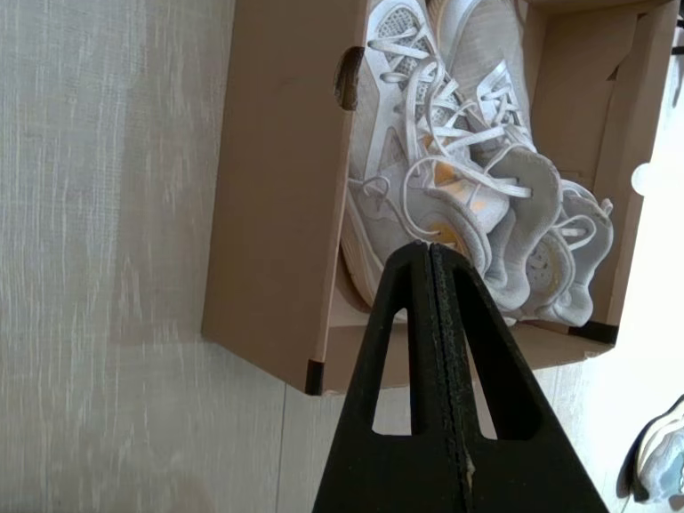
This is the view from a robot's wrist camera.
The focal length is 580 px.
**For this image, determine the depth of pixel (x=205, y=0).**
Roughly 31 centimeters

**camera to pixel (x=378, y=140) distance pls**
Roughly 32 centimeters

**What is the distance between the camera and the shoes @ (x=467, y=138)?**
Roughly 33 centimeters

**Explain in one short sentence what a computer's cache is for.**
A cache keeps frequently used data close at hand so that it can be accessed faster.

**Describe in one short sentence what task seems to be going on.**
The gripper seems to be putting shoes into a box or taking them out.

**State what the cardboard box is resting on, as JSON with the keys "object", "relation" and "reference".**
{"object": "cardboard box", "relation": "on", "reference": "floor"}

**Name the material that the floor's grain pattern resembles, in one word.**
Wood

